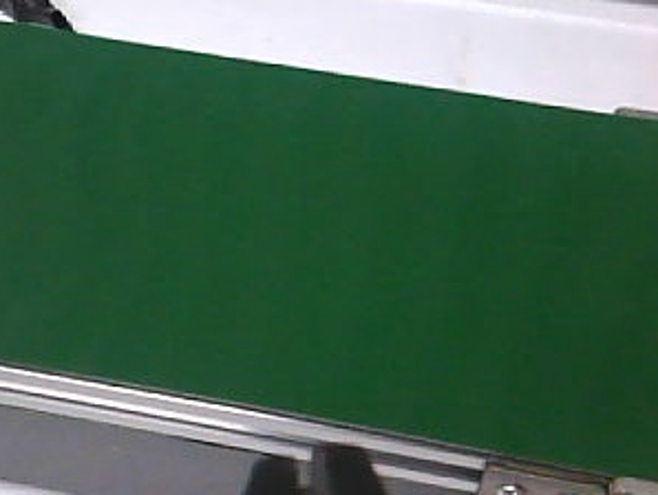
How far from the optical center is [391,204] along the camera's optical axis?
14.16 inches

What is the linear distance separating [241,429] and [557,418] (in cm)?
8.9

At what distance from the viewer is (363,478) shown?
0.347ft

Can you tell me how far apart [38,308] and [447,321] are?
0.401ft

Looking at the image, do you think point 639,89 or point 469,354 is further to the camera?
point 639,89

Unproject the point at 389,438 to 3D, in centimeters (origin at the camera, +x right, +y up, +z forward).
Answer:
(1.7, -5.3, 30.2)

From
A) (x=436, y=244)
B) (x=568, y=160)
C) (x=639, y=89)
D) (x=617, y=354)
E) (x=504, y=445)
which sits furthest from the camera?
(x=639, y=89)

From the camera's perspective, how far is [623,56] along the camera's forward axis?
52.6cm

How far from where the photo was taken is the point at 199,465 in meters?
0.330

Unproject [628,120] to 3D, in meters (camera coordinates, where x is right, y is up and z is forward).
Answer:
(0.107, 0.045, 0.392)

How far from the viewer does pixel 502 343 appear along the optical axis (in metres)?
0.324

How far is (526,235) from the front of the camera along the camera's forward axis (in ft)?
1.160

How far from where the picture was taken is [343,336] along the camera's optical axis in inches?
12.69

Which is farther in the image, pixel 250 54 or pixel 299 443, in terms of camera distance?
pixel 250 54

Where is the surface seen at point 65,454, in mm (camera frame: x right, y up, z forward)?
(-82, -64, 339)

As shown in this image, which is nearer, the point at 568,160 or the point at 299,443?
the point at 299,443

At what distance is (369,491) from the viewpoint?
0.102m

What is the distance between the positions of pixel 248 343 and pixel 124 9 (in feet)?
0.886

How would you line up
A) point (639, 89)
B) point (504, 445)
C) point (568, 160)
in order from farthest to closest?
point (639, 89) → point (568, 160) → point (504, 445)

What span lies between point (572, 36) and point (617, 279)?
8.81 inches

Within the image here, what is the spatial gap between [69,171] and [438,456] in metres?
0.156

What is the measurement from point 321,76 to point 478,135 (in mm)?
62

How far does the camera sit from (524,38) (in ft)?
1.745
